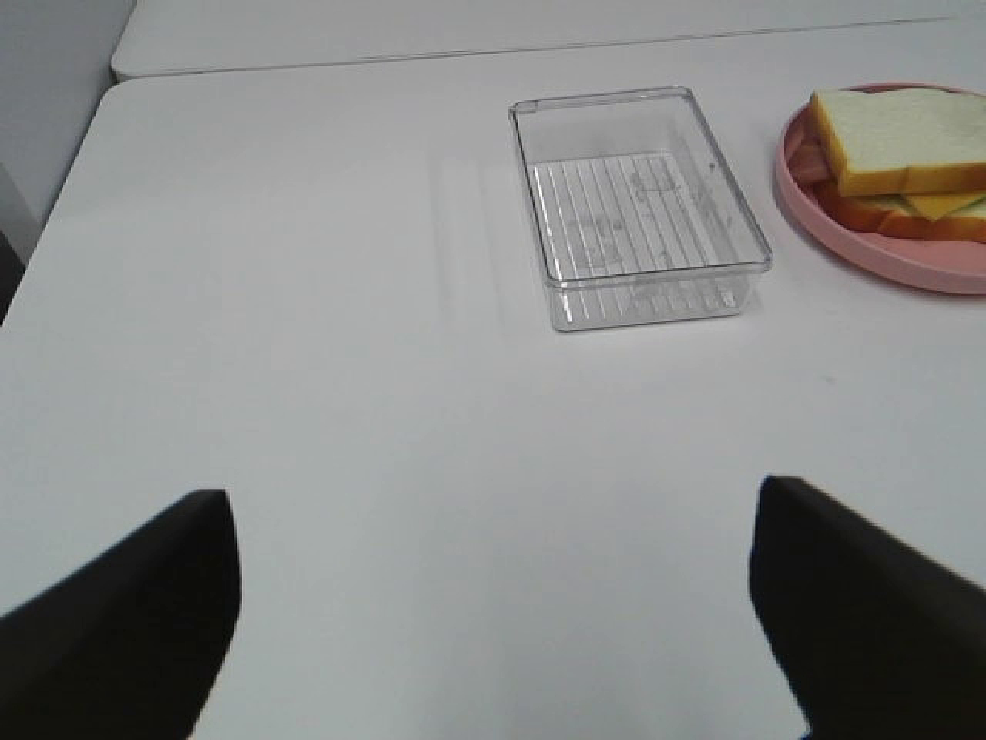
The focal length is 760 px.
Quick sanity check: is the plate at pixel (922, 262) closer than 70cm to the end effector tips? Yes
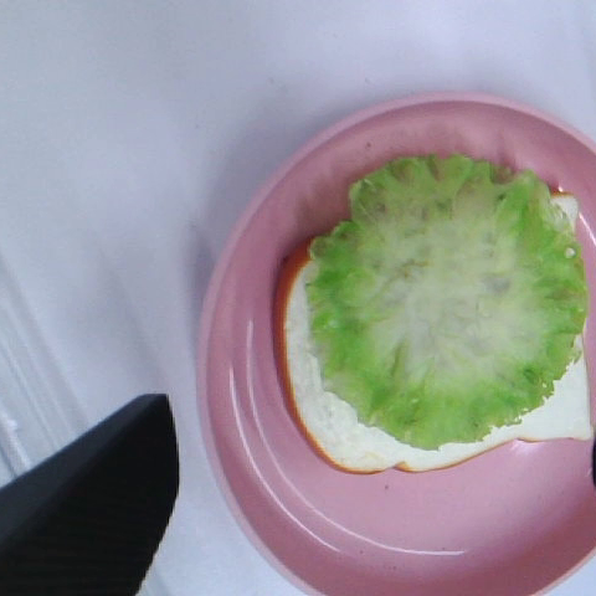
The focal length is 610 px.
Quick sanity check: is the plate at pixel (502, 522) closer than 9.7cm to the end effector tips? No
